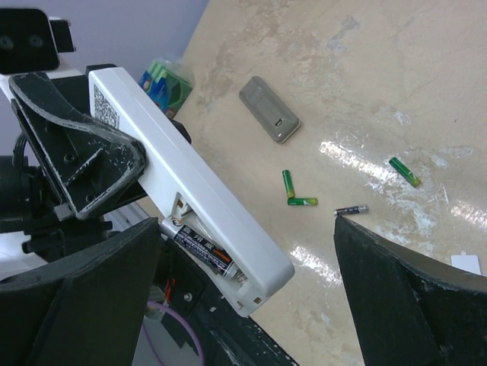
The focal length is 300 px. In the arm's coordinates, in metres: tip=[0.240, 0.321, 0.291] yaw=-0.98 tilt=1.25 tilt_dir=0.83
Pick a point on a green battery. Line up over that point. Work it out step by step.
Green battery: at (396, 164)
Spot straight below the gripper: (246, 223)
Error right in the image ~ 0.037 m
Error up in the image ~ 0.108 m
Image right, in the arm's axes = (cos(yaw), sin(yaw)) = (cos(-0.98), sin(-0.98)) = (0.557, -0.830)
Image up, in the arm's axes = (-sin(yaw), cos(yaw)) = (0.830, 0.557)
Move = error right * image right + error up * image up = 0.037 * (0.557, -0.830) + 0.108 * (0.830, 0.557) = (0.110, 0.029) m
New position = tip + move = (0.240, 0.321) + (0.110, 0.029) = (0.350, 0.350) m
Length of the move = sqrt(0.110**2 + 0.029**2) = 0.114 m
Lined up to begin with (within 0.02 m)? 0.114 >= 0.02, so no
